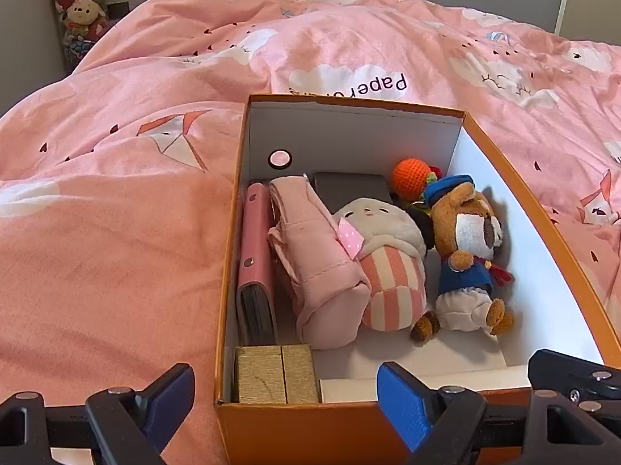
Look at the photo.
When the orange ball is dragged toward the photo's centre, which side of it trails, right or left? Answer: Right.
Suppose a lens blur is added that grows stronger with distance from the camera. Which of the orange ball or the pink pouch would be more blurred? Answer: The orange ball.
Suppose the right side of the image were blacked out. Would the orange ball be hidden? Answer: Yes.
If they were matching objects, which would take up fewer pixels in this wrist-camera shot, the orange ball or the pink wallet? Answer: The orange ball.
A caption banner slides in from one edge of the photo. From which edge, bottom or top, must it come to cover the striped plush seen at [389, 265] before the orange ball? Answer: Bottom.
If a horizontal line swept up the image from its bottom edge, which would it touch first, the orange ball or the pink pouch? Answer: The pink pouch.
